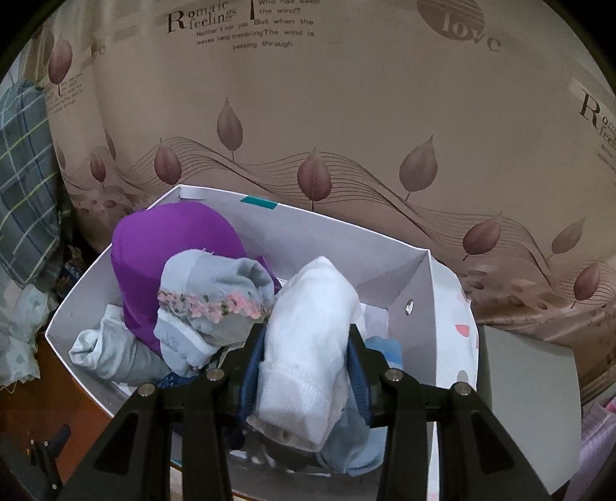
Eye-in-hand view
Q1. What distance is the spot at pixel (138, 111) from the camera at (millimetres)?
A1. Roughly 283 millimetres

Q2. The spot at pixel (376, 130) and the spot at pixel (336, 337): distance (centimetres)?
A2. Roughly 27.4 centimetres

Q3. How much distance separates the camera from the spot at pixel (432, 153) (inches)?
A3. Roughly 10.1 inches

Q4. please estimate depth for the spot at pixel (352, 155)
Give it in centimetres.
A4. Roughly 30.6 centimetres

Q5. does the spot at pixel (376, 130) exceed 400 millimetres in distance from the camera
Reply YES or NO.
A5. NO

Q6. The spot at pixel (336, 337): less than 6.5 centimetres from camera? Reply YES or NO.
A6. NO

